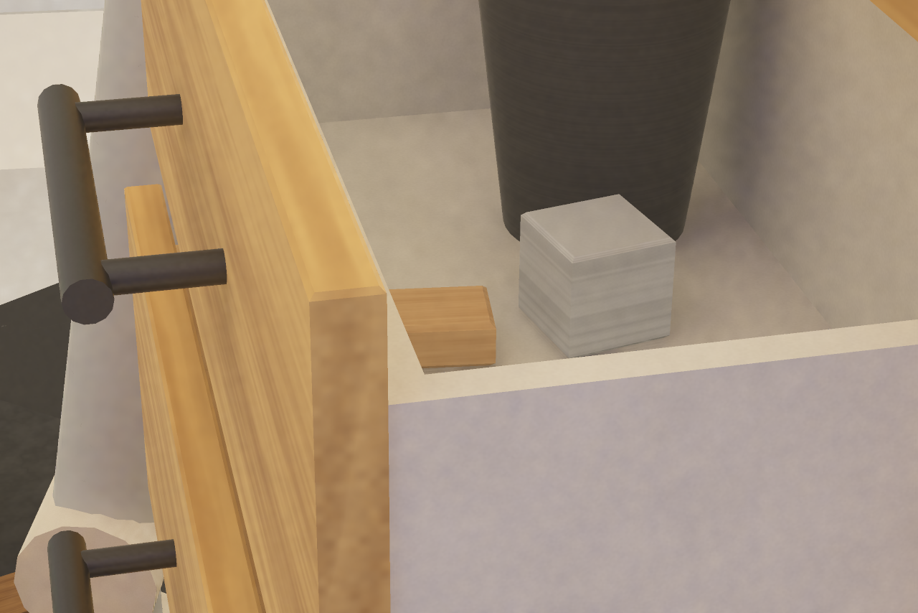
Q: Please verify whether the lens is less than 10 inches from the cube at x=596, y=275. Return a boolean.
A: False
Q: Which one's further back, the block at x=448, y=325 or pixel x=691, y=219?
A: pixel x=691, y=219
Q: I'd like to know the distance between the cube at x=596, y=275 and pixel x=78, y=387. [inches] Number only.
A: 19.2
Q: I want to know how far pixel x=752, y=239 is from the camera. [inches] Number only.
A: 22.8
Q: Which is nearer to the camera, would you say: pixel x=389, y=434 or pixel x=184, y=18?
A: pixel x=389, y=434
Q: Is pixel x=810, y=206 more remote from the camera than pixel x=78, y=387? Return a boolean.
A: False
Q: Estimate depth: pixel x=790, y=611. [inches] Number only.
A: 14.2
